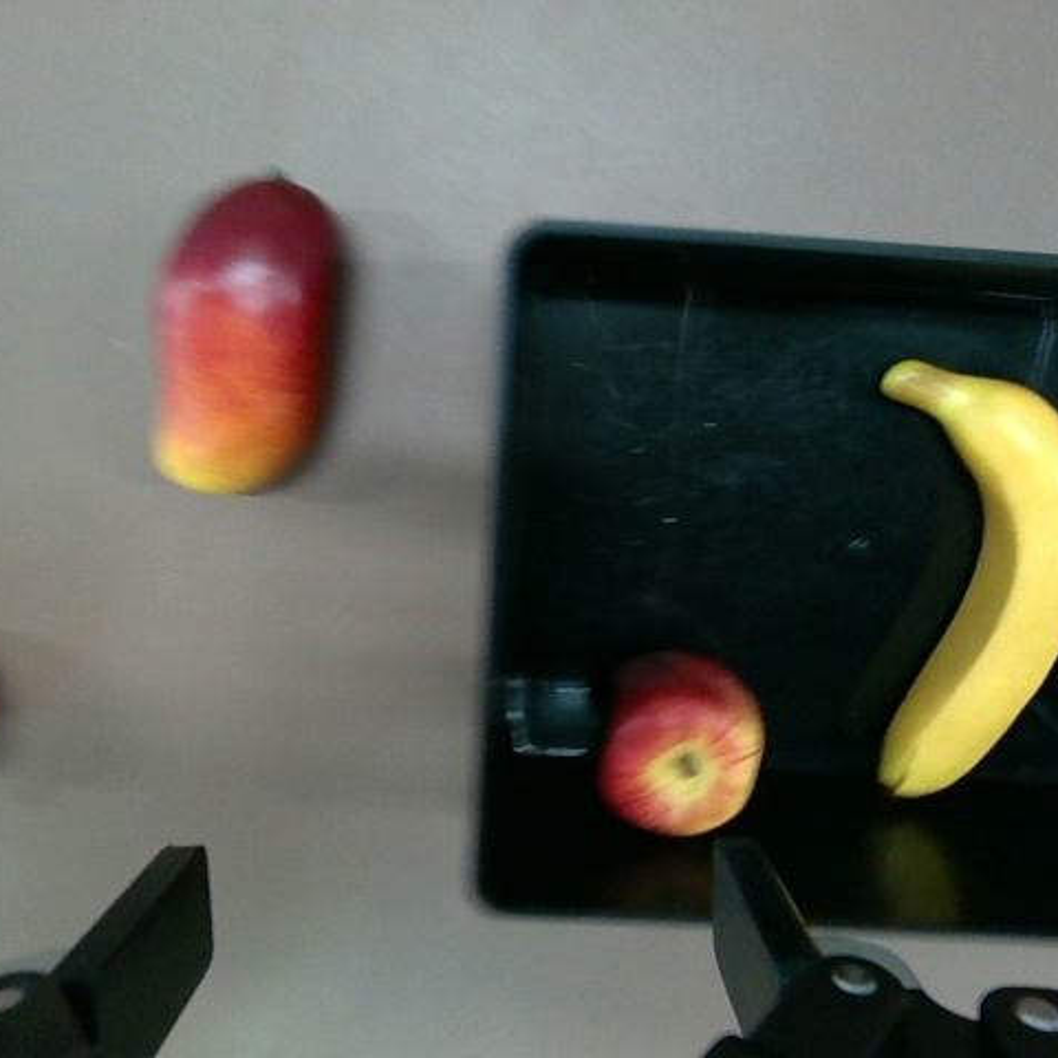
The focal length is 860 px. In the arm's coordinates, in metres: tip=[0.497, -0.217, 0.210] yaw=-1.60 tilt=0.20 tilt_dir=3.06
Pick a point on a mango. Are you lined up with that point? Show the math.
Mango: pixel (245, 336)
Going straight down, the gripper lands at: (493, 610)
Offset right in the picture ≈ -0.086 m
Offset up in the picture ≈ 0.092 m
Picture right, in the arm's axes = (cos(yaw), sin(yaw)) = (cos(-1.60), sin(-1.60)) = (-0.029, -1.000)
Picture up, in the arm's axes = (-sin(yaw), cos(yaw)) = (1.000, -0.029)
Move = offset right × picture right + offset up × picture up = -0.086 × (-0.029, -1.000) + 0.092 × (1.000, -0.029) = (0.094, 0.083) m
Goal = tip + move = (0.497, -0.217) + (0.094, 0.083) = (0.591, -0.134) m
Distance to move = √(0.094² + 0.083²) = 0.125 m
Lined up (within 0.02 m)? 0.125 ≥ 0.02, so no
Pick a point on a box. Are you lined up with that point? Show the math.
Box: pixel (499, 554)
Going straight down, the gripper lands at: (493, 610)
Offset right in the picture ≈ 0.002 m
Offset up in the picture ≈ 0.020 m
Picture right, in the arm's axes = (cos(yaw), sin(yaw)) = (cos(-1.60), sin(-1.60)) = (-0.029, -1.000)
Picture up, in the arm's axes = (-sin(yaw), cos(yaw)) = (1.000, -0.029)
Move = offset right × picture right + offset up × picture up = 0.002 × (-0.029, -1.000) + 0.020 × (1.000, -0.029) = (0.020, -0.003) m
Goal = tip + move = (0.497, -0.217) + (0.020, -0.003) = (0.517, -0.220) m
Distance to move = √(0.020² + (-0.003)²) = 0.02022 m
Lined up (within 0.02 m)? 0.02022 ≥ 0.02, so no
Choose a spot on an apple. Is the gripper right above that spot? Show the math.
Apple: pixel (682, 743)
Going straight down, the gripper lands at: (493, 610)
Offset right in the picture ≈ 0.071 m
Offset up in the picture ≈ -0.068 m
Picture right, in the arm's axes = (cos(yaw), sin(yaw)) = (cos(-1.60), sin(-1.60)) = (-0.029, -1.000)
Picture up, in the arm's axes = (-sin(yaw), cos(yaw)) = (1.000, -0.029)
Move = offset right × picture right + offset up × picture up = 0.071 × (-0.029, -1.000) + (-0.068) × (1.000, -0.029) = (-0.070, -0.069) m
Goal = tip + move = (0.497, -0.217) + (-0.070, -0.069) = (0.427, -0.286) m
Distance to move = √((-0.070)² + (-0.069)²) = 0.098 m
Lined up (within 0.02 m)? 0.098 ≥ 0.02, so no
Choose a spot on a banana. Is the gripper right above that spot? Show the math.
Banana: pixel (1012, 576)
Going straight down, the gripper lands at: (493, 610)
Offset right in the picture ≈ 0.208 m
Offset up in the picture ≈ -0.010 m (measured in the arm's xy plane; from this camera angle, the point appears above the landing spot)
Picture right, in the arm's axes = (cos(yaw), sin(yaw)) = (cos(-1.60), sin(-1.60)) = (-0.029, -1.000)
Picture up, in the arm's axes = (-sin(yaw), cos(yaw)) = (1.000, -0.029)
Move = offset right × picture right + offset up × picture up = 0.208 × (-0.029, -1.000) + (-0.010) × (1.000, -0.029) = (-0.016, -0.208) m
Goal = tip + move = (0.497, -0.217) + (-0.016, -0.208) = (0.481, -0.425) m
Distance to move = √((-0.016)² + (-0.208)²) = 0.209 m
Lined up (within 0.02 m)? 0.209 ≥ 0.02, so no
